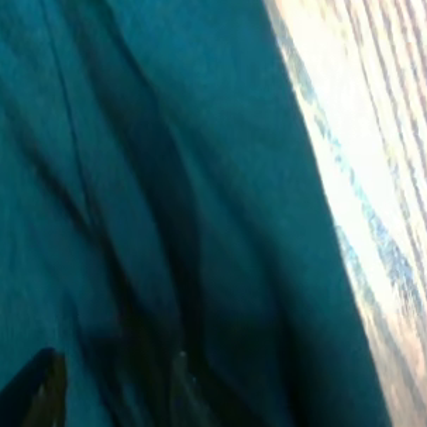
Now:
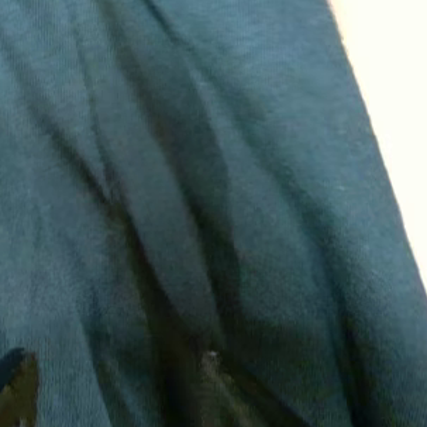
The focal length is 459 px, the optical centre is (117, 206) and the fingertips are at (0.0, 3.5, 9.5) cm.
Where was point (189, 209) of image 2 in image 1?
[161, 237]
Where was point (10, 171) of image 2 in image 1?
out of view
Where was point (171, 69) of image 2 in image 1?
[143, 110]
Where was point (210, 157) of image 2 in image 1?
[181, 191]
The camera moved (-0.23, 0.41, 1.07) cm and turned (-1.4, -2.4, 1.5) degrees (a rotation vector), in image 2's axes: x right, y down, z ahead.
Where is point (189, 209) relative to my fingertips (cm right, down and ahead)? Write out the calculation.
Same point in image 1: (161, 237)
Lens distortion: small
Without the rotation = (161, 237) rotated by (1.4, 2.4, -1.5) degrees = (181, 224)
Shift in y = 224 - 209 = 15 px
Pixels from centre = 224 - 206 = 18 px
Depth = (focal length × move down - pixels from centre × move ahead) / shift = (459 × 0.41 - 18 × 1.07) / 15 = (188.19 - 19.26) / 15 = 168.93 / 15 = 11.3 cm
Right of the camera = (x - centre x) × depth / focal length = (189 - 117) × 11.3 / 459 = 1.8 cm
Down from the camera = (y - centre y) × depth / focal length = (209 - 206) × 11.3 / 459 = 0.1 cm
Offset = (right, down, depth) - fingertips = (1.8, 0.1, 11.3) - (0.0, 3.5, 9.5) = (1.8, -3.4, 1.8) cm
Between the fingers? no
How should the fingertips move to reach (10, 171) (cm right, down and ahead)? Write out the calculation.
Same point in image 1: out of view, so can't triangulate
Depth by eye ≈ 12.2 cm
Right of the camera = (x - centre x) × depth / focal length = (10 - 117) × 12.2 / 459 = -2.8 cm
Down from the camera = (y - centre y) × depth / focal length = (171 - 206) × 12.2 / 459 = -0.9 cm
Offset = (right, down, depth) - fingertips = (-2.8, -0.9, 12.2) - (0.0, 3.5, 9.5) = (-2.8, -4.4, 2.7) cm
Between the fingers? no
